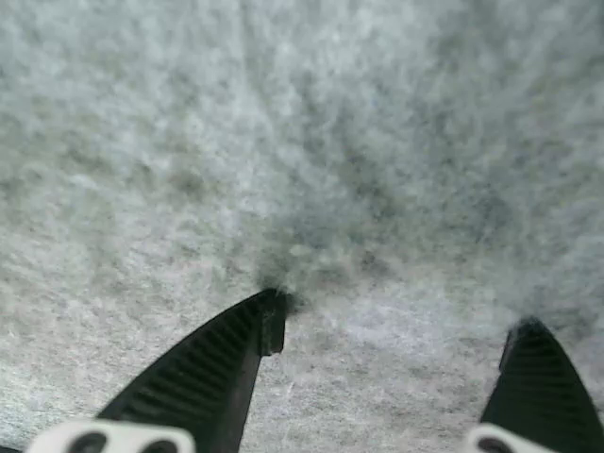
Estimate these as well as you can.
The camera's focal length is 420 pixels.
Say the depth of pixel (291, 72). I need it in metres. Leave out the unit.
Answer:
0.067
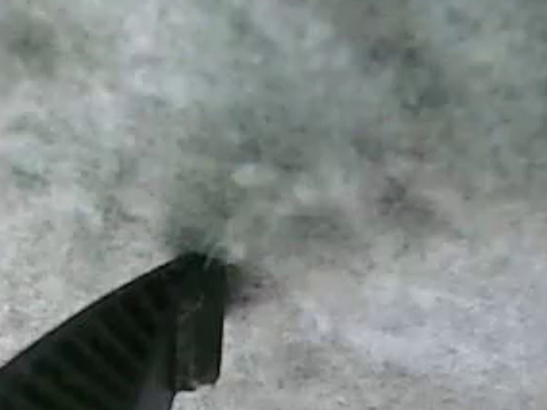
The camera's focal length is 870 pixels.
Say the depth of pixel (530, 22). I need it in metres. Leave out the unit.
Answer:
0.076
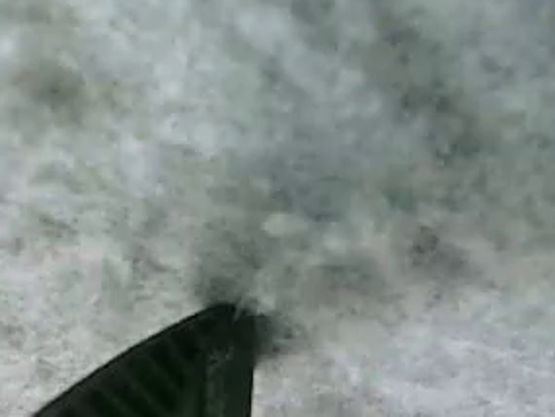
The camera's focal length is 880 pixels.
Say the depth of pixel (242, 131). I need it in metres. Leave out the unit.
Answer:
0.087
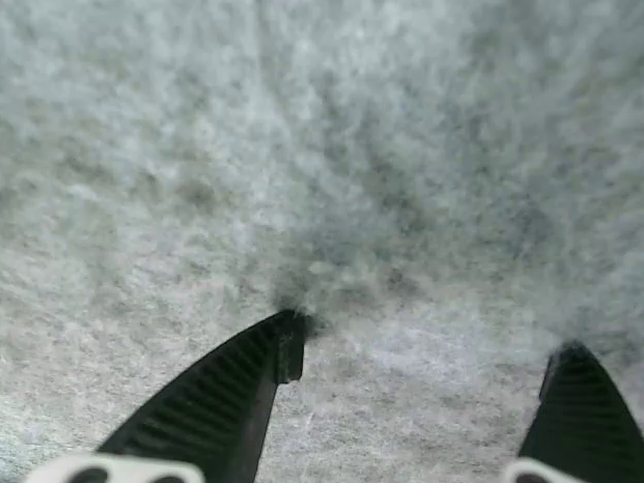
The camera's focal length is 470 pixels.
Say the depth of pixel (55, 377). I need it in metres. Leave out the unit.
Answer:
0.149
